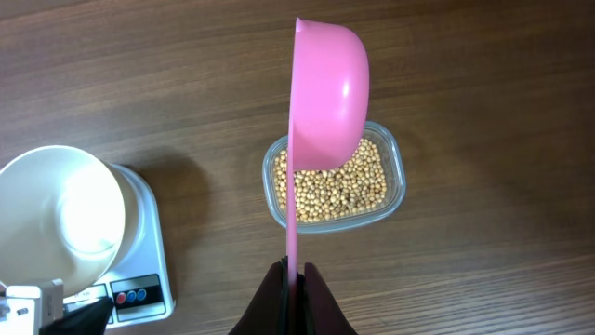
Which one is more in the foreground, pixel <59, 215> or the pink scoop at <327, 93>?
The pink scoop at <327, 93>
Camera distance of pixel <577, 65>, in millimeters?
About 425 mm
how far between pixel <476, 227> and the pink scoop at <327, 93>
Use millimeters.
About 394 mm
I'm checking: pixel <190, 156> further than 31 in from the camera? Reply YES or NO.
NO
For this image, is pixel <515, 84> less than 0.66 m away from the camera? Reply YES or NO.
YES
